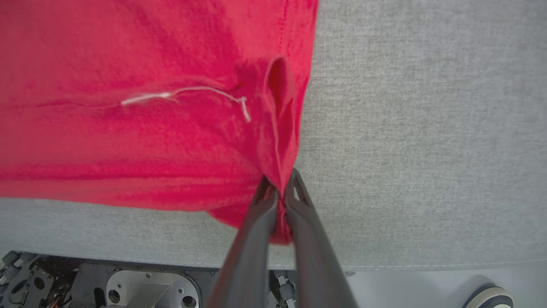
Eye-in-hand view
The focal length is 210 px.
Input: I need to know if pixel <413, 116> is closer than 20 centimetres to the camera. Return a boolean.
Output: True
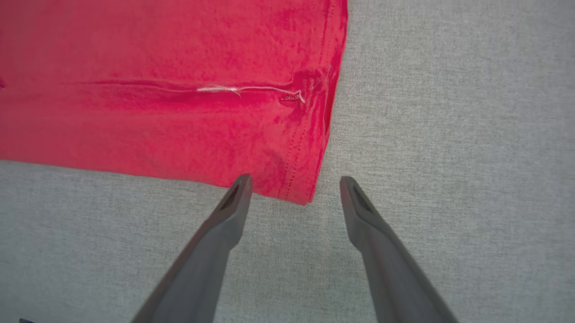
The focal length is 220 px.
Input: I need to know if pixel <194, 162> is closer than 9 centimetres to the camera. Return a boolean.
Output: False
